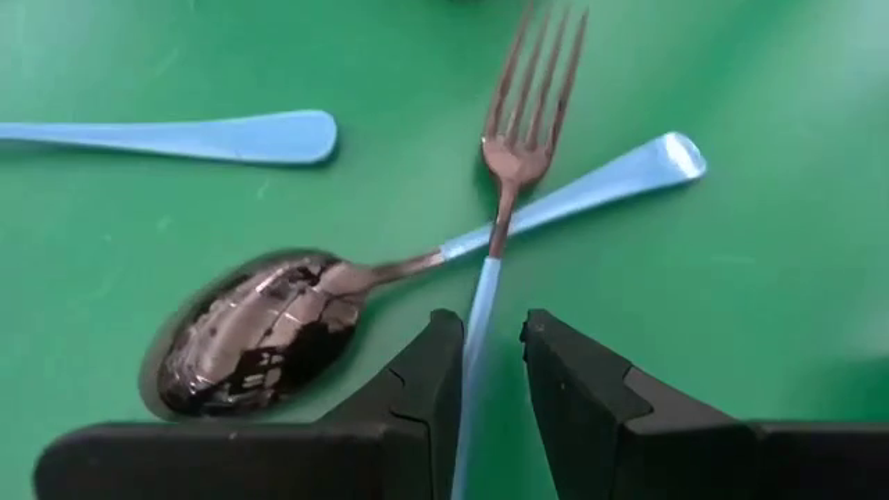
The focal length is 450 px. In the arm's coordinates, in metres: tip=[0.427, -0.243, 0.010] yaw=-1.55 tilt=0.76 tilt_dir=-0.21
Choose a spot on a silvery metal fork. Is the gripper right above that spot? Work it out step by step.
Silvery metal fork: pixel (503, 210)
Spot straight below the gripper: (486, 334)
Offset right in the picture ≈ 0.005 m
Offset up in the picture ≈ 0.033 m
Picture right, in the arm's axes = (cos(yaw), sin(yaw)) = (cos(-1.55), sin(-1.55)) = (0.021, -1.000)
Picture up, in the arm's axes = (-sin(yaw), cos(yaw)) = (1.000, 0.021)
Move = offset right × picture right + offset up × picture up = 0.005 × (0.021, -1.000) + 0.033 × (1.000, 0.021) = (0.033, -0.004) m
Target = tip + move = (0.427, -0.243) + (0.033, -0.004) = (0.460, -0.247) m
Distance to move = √(0.033² + (-0.004)²) = 0.033 m
Lined up (within 0.02 m)? 0.033 ≥ 0.02, so no
